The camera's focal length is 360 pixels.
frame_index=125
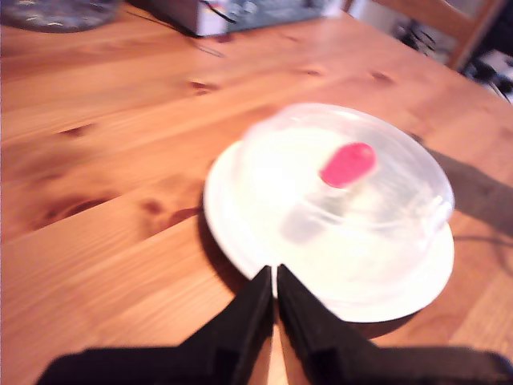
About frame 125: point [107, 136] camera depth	32.7 cm
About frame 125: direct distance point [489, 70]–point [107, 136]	180.7 cm
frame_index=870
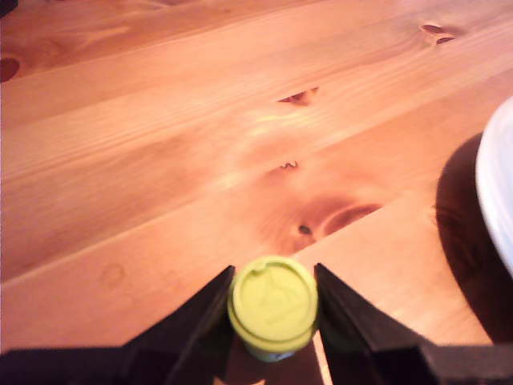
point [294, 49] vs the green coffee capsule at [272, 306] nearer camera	the green coffee capsule at [272, 306]
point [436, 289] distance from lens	14.9 cm
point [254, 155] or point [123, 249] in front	point [123, 249]
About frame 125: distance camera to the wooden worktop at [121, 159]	31.0 cm
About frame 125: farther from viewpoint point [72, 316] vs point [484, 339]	point [484, 339]
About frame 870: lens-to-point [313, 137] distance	20.4 cm
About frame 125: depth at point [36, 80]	36.2 cm
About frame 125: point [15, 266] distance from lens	22.7 cm
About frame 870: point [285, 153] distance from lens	19.5 cm
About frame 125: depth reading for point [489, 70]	162.8 cm
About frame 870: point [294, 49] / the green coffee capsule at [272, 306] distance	20.6 cm
